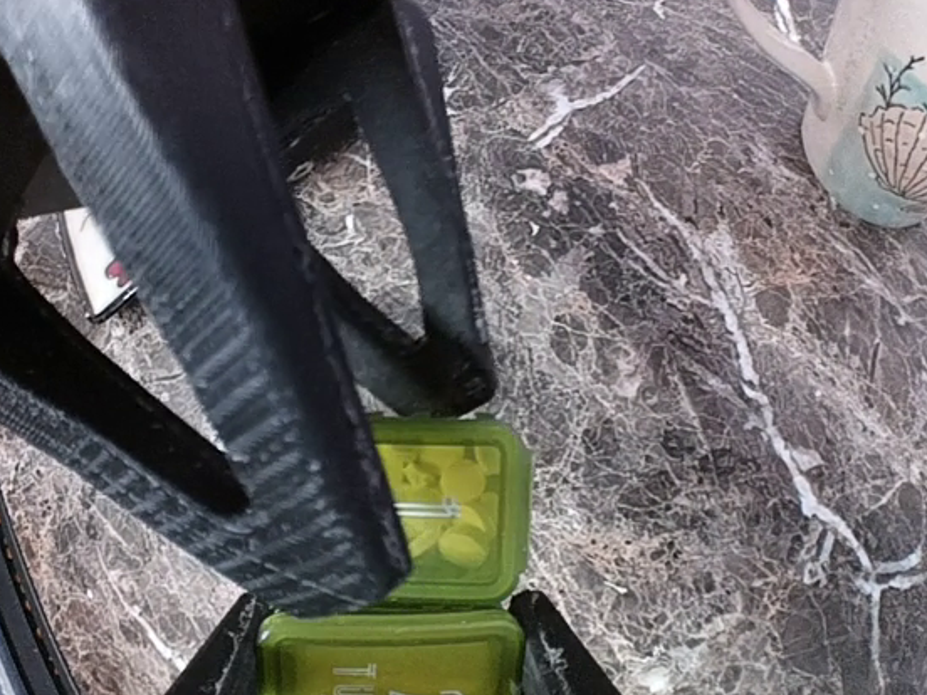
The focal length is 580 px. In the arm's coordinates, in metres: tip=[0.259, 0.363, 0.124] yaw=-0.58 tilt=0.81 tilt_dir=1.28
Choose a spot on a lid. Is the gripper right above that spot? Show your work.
Lid: at (407, 670)
Where the gripper would land: (391, 620)
Error right in the picture ≈ 0.008 m
Error up in the picture ≈ -0.004 m
Picture right, in the arm's axes = (cos(yaw), sin(yaw)) = (cos(-0.58), sin(-0.58)) = (0.836, -0.548)
Picture up, in the arm's axes = (-sin(yaw), cos(yaw)) = (0.548, 0.836)
Move = error right · picture right + error up · picture up = 0.008 · (0.836, -0.548) + (-0.004) · (0.548, 0.836) = (0.004, -0.008) m
Goal = tip + move = (0.259, 0.363) + (0.004, -0.008) = (0.263, 0.355) m
Length of the move = √(0.004² + (-0.008)²) = 0.009 m
Lined up (within 0.02 m)? 0.009 < 0.02, so yes
